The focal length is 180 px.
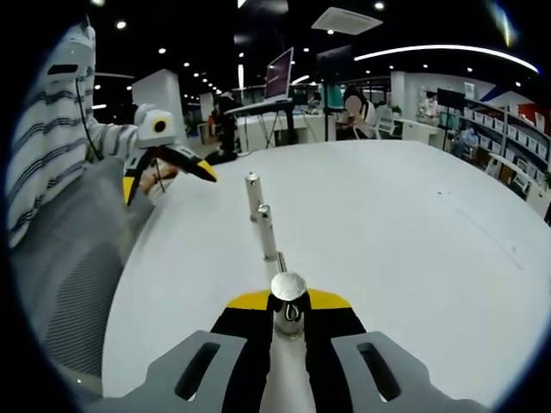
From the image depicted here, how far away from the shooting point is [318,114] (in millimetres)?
1991

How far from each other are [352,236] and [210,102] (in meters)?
6.05

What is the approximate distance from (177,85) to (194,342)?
515.9 cm

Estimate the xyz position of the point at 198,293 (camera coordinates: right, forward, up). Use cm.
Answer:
(-8.7, 15.9, -8.4)

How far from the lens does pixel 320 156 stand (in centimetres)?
50.8

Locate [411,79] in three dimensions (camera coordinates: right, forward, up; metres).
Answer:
(3.668, 3.239, 3.776)

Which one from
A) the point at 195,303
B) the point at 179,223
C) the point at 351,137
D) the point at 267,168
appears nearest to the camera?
the point at 195,303

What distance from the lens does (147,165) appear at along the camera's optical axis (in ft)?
0.80

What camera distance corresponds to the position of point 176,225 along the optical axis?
265 mm

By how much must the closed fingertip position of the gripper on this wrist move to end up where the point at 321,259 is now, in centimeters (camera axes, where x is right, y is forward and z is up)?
(3.6, 6.5, 1.0)

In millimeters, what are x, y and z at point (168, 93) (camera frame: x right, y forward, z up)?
(-2670, 2953, 2721)

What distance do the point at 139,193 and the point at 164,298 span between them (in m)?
0.28

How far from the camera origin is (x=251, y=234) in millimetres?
236

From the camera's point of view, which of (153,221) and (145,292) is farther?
(153,221)

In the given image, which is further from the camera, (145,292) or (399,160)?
(399,160)

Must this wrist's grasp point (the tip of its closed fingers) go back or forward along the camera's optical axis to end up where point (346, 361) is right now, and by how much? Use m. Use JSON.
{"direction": "back", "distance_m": 0.082}

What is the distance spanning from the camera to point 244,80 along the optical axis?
4387 mm

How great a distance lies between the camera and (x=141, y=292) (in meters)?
0.15

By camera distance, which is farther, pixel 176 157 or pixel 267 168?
pixel 267 168

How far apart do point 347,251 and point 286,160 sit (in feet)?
1.17

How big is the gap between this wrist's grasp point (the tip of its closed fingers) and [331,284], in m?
0.06

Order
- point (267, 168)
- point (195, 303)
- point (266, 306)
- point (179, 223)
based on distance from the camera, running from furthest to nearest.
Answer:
point (267, 168) → point (179, 223) → point (195, 303) → point (266, 306)

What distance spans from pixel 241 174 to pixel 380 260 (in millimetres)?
357

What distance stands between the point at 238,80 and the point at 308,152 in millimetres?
5537

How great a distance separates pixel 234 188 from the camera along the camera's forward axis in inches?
14.38

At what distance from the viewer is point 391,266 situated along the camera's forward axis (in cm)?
16.8

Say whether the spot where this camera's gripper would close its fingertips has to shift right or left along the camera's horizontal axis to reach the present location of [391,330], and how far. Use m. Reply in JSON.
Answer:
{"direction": "right", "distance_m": 0.085}
